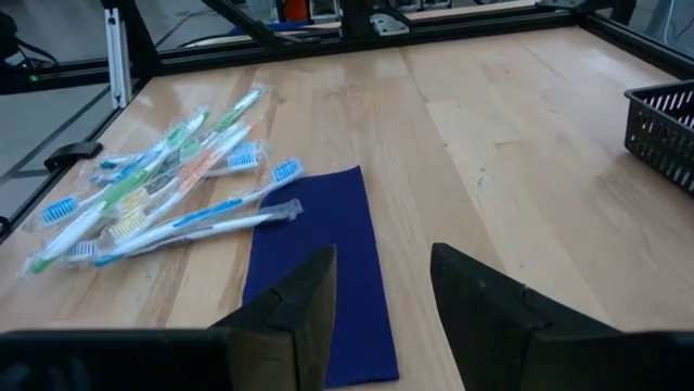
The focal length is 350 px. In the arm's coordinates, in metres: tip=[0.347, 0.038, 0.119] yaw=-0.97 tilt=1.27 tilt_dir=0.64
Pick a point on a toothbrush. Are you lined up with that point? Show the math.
Toothbrush: at (287, 172)
Spot straight below the gripper: below the image
Error right in the image ~ -0.080 m
Error up in the image ~ 0.200 m
Image right, in the arm's axes = (cos(yaw), sin(yaw)) = (cos(-0.97), sin(-0.97)) = (0.565, -0.825)
Image up, in the arm's axes = (-sin(yaw), cos(yaw)) = (0.825, 0.565)
Move = error right * image right + error up * image up = -0.080 * (0.565, -0.825) + 0.200 * (0.825, 0.565) = (0.120, 0.179) m
Goal = tip + move = (0.347, 0.038) + (0.120, 0.179) = (0.467, 0.217) m
Length of the move = sqrt(0.120**2 + 0.179**2) = 0.216 m
Lined up (within 0.02 m)? 0.216 >= 0.02, so no
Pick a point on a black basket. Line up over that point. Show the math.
Black basket: at (658, 140)
Spot straight below the gripper: below the image
Error right in the image ~ 0.231 m
Error up in the image ~ 0.175 m
Image right, in the arm's axes = (cos(yaw), sin(yaw)) = (cos(-0.97), sin(-0.97)) = (0.565, -0.825)
Image up, in the arm's axes = (-sin(yaw), cos(yaw)) = (0.825, 0.565)
Move = error right * image right + error up * image up = 0.231 * (0.565, -0.825) + 0.175 * (0.825, 0.565) = (0.275, -0.092) m
Goal = tip + move = (0.347, 0.038) + (0.275, -0.092) = (0.622, -0.054) m
Length of the move = sqrt(0.275**2 + (-0.092)**2) = 0.290 m
Lined up already (within 0.02 m)? 0.290 >= 0.02, so no
